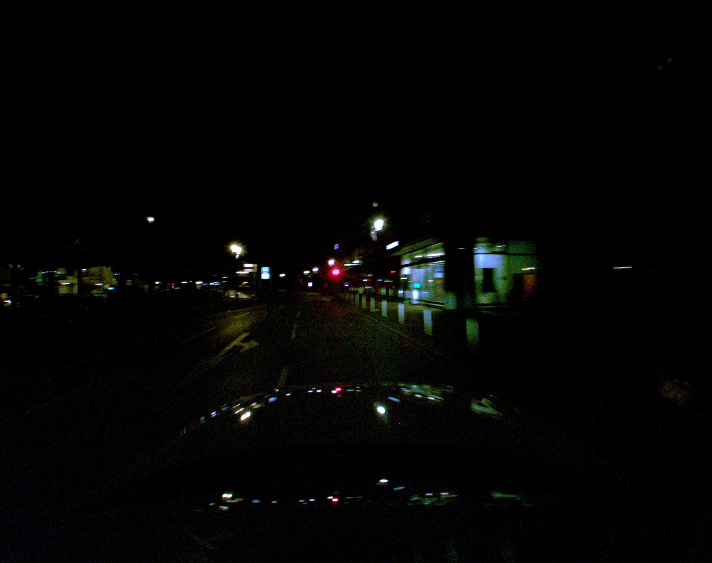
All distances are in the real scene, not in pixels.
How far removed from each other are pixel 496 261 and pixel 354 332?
9.53 metres

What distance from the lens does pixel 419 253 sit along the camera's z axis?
61.1 feet

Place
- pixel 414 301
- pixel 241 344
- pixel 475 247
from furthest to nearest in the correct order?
pixel 414 301 > pixel 475 247 > pixel 241 344

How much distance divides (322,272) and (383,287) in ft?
164

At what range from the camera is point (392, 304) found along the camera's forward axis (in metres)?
17.5

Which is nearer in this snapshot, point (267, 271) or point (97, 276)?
point (267, 271)

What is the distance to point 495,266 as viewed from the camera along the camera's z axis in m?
13.7

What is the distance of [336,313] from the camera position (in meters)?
13.6

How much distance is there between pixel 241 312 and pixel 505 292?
14523 millimetres

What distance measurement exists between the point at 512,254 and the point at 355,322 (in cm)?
875

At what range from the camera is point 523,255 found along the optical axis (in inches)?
528

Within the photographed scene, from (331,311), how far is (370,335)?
7203 millimetres

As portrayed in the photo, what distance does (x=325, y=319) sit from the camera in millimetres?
11570

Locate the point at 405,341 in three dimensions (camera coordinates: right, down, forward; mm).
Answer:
(1129, 1544, 6725)

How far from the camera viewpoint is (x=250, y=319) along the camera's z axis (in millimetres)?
12493

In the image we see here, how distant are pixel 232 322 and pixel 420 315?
26.5ft

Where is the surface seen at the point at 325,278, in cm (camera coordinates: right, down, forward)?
(-977, -46, 7311)

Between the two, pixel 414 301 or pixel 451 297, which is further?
pixel 414 301

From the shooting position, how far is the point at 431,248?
1655cm

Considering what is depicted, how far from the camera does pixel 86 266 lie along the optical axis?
36.0 feet

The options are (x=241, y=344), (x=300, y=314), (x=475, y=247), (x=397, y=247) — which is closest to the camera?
(x=241, y=344)

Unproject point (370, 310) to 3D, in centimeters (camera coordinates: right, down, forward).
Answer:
(49, 156, 1381)

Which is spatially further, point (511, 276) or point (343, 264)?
point (343, 264)
